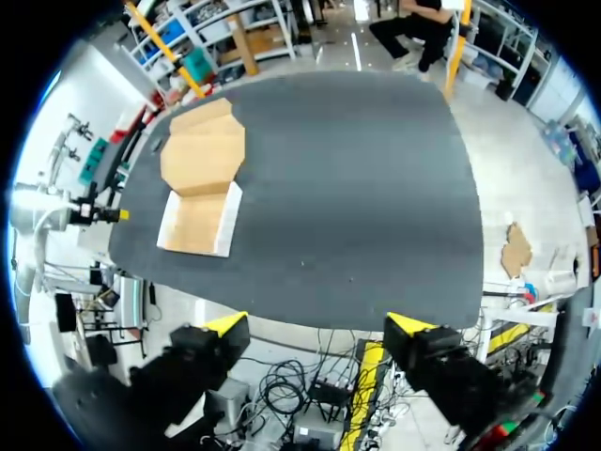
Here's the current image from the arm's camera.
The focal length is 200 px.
What's the camera depth reading for the point at <349, 195>? -> Approx. 34.5 centimeters.
In this picture, how far from the camera is the point at <291, 99>? -> Approx. 43.9 centimeters.
How far is the point at <218, 283> from where the picture was taken? -> Approx. 35.0 centimeters.
What's the depth of the point at <325, 197> in this frame? -> Approx. 35.2 centimeters.
Please estimate how far the point at <291, 99> lies from the point at <281, 363>. -> Approx. 114.5 centimeters.
Determine the distance from the point at <325, 197> to the point at <268, 126>. -> Approx. 26.0 centimeters.
